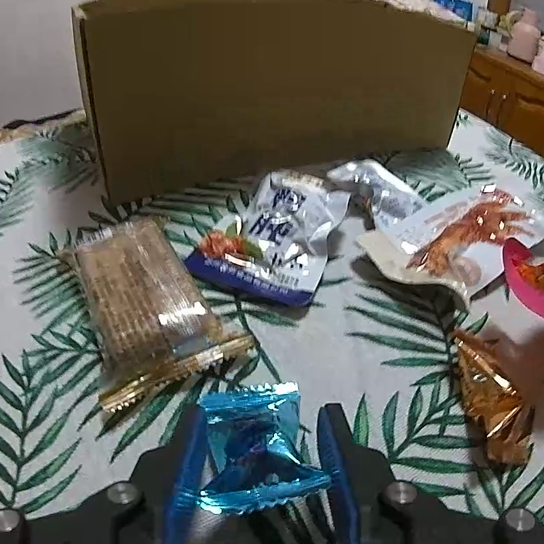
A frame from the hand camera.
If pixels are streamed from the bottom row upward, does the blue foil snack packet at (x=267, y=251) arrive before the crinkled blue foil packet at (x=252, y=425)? no
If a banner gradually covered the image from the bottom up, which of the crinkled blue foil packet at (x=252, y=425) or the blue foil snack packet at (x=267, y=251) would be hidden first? the crinkled blue foil packet
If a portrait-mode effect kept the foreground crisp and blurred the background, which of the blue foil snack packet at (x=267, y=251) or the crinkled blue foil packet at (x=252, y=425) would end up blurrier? the blue foil snack packet
